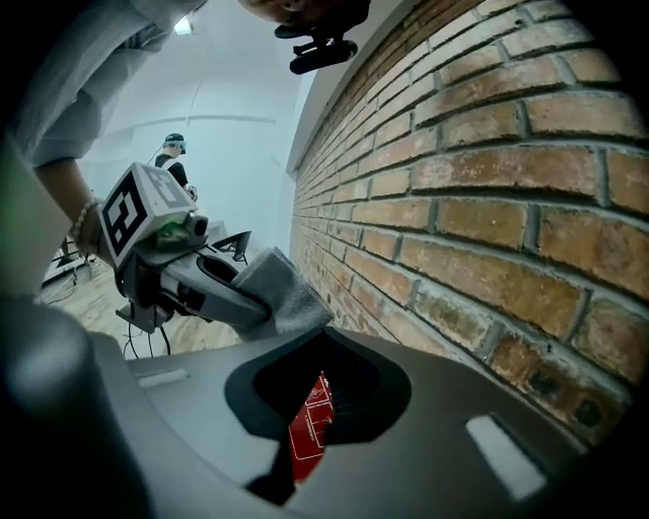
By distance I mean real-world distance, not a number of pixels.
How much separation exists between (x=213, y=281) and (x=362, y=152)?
428 mm

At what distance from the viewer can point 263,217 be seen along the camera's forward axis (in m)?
1.80

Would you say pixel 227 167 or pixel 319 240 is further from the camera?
pixel 227 167

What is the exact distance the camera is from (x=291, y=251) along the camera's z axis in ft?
5.37

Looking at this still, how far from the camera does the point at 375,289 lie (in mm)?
294

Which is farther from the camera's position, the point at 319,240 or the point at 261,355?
the point at 319,240

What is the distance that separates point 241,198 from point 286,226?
0.67 metres

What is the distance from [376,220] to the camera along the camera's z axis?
30.3 cm

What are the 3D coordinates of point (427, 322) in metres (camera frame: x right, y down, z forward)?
(0.141, 0.093, 0.177)

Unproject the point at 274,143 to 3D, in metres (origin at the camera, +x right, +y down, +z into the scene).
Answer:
(-0.644, -1.436, 1.655)

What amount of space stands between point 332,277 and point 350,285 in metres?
0.13

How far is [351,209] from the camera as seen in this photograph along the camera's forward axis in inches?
16.11

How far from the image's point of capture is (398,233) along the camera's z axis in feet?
0.81

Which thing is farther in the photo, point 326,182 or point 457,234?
point 326,182

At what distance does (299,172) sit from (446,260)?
5.457ft

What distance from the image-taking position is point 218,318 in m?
0.12

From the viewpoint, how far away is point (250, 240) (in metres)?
1.84
